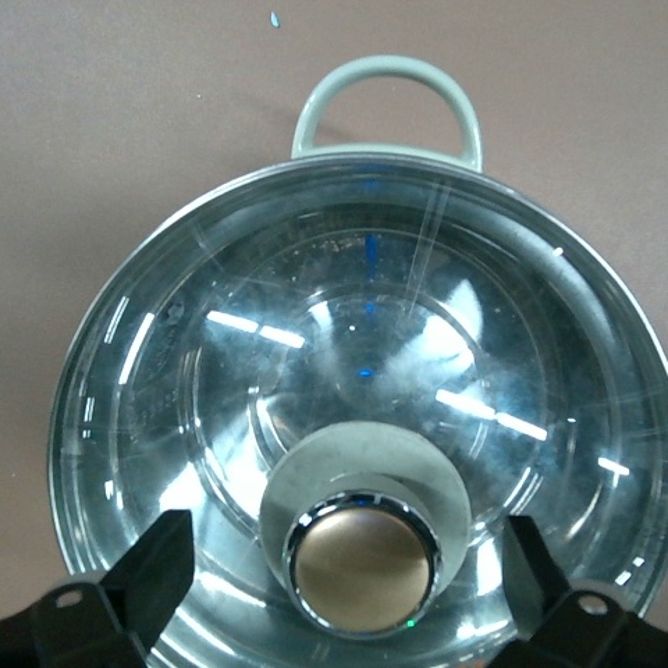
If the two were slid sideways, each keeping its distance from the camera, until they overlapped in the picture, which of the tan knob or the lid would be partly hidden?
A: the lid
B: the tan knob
A
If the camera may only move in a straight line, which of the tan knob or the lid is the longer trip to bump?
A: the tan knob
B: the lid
B
